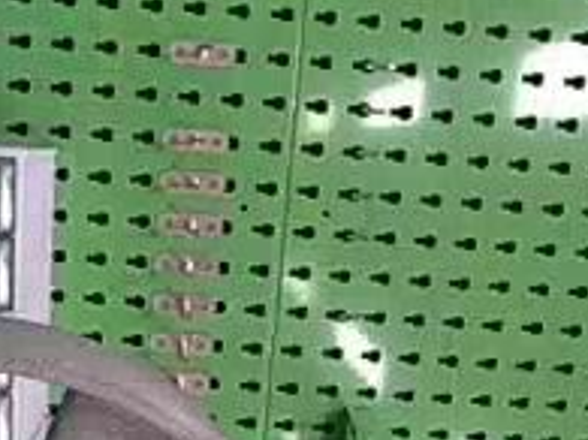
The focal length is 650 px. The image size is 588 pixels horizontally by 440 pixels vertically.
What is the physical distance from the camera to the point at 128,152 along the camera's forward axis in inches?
29.79

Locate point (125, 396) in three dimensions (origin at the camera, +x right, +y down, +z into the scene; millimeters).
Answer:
(-63, 66, 233)

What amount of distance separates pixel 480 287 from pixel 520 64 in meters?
0.266

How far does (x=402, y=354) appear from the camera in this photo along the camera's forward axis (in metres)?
0.839

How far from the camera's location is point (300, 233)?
0.818 metres

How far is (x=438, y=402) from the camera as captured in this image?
2.807 ft

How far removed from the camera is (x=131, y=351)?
78.4 centimetres

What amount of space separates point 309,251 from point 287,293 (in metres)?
0.058

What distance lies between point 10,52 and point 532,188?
637mm

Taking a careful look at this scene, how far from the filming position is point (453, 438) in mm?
863

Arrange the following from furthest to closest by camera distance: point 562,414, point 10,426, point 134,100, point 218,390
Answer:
point 562,414, point 218,390, point 134,100, point 10,426

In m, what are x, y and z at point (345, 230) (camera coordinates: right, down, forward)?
(0.059, 0.014, 0.825)

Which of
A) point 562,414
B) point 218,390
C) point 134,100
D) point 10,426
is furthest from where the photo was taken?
point 562,414

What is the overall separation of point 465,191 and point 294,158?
0.693ft

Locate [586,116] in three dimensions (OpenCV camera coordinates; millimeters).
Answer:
(337, -120, 840)

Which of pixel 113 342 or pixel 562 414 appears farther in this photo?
pixel 562 414

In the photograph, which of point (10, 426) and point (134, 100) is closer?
point (10, 426)

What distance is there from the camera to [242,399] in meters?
0.813

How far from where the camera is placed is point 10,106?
0.728m

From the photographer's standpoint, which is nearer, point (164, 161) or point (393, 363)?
point (164, 161)

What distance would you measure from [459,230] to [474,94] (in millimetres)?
160

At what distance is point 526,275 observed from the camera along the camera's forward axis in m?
0.852

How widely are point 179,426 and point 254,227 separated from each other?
1.821 feet
